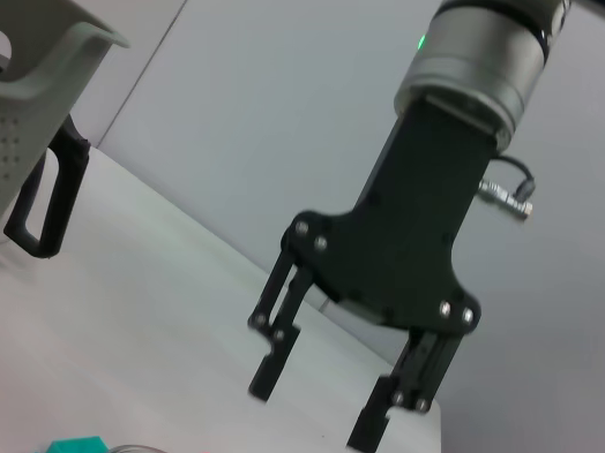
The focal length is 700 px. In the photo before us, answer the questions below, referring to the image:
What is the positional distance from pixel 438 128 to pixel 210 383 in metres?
0.317

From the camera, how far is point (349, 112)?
91.7 cm

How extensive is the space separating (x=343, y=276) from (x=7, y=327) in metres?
0.251

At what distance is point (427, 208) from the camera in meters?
0.296

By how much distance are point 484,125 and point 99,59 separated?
7.31 inches

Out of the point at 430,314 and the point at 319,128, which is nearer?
the point at 430,314

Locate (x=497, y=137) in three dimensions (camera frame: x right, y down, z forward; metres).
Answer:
(0.082, -0.038, 0.303)

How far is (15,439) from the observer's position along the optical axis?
34.9 centimetres

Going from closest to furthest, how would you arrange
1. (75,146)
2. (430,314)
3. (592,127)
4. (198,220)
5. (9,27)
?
(430,314) → (9,27) → (75,146) → (592,127) → (198,220)

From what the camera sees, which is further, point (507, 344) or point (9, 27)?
point (507, 344)

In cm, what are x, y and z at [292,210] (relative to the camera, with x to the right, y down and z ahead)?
(-1.3, -2.2, 93.8)

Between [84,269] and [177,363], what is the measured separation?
4.77 inches

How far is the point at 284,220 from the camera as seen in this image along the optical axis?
94.0 cm

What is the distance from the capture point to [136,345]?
52.1 centimetres

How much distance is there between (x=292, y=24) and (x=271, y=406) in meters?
0.544

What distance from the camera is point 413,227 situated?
0.966 ft

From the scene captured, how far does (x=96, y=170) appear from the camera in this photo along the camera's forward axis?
874mm

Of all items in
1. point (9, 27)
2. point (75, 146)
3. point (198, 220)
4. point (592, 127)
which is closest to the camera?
point (9, 27)

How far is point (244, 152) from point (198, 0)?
0.704ft

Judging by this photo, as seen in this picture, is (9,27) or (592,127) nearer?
(9,27)

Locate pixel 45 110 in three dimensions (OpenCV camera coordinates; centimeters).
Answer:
(-11.9, -5.4, 32.6)

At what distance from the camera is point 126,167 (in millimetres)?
982

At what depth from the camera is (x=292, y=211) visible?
0.938m
